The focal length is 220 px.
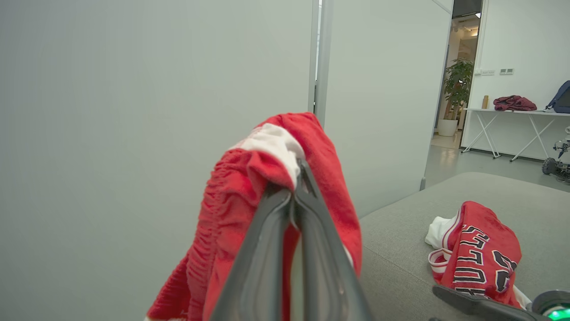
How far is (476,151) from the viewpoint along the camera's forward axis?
362.8 cm

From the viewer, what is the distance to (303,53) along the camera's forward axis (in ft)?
2.27

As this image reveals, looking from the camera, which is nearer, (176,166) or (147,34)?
(147,34)

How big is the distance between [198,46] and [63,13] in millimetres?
240

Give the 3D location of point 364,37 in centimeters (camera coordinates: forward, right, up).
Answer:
(84.7, 30.9, 45.4)

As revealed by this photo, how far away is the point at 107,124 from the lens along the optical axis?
0.43 meters

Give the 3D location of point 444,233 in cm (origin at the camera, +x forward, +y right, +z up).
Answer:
(46.8, 34.7, -17.6)

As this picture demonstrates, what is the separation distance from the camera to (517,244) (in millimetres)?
423

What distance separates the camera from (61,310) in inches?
17.51

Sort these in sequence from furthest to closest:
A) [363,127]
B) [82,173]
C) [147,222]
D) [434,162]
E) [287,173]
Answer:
[434,162] > [363,127] > [147,222] > [82,173] > [287,173]

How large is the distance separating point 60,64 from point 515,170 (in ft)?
13.56

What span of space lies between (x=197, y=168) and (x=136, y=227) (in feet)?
0.64

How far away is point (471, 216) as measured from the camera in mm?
443

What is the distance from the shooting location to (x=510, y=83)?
3.06m

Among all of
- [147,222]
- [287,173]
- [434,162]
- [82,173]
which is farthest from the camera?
[434,162]

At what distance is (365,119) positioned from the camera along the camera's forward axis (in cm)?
95.4

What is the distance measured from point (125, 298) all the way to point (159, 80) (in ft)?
1.78

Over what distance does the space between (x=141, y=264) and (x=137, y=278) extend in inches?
1.55

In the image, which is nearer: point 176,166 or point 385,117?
point 176,166

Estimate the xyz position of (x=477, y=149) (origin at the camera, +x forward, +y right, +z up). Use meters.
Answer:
(3.555, 3.200, 0.064)

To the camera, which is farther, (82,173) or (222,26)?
(222,26)

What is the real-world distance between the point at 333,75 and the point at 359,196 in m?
0.58

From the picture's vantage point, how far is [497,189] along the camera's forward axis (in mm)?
842
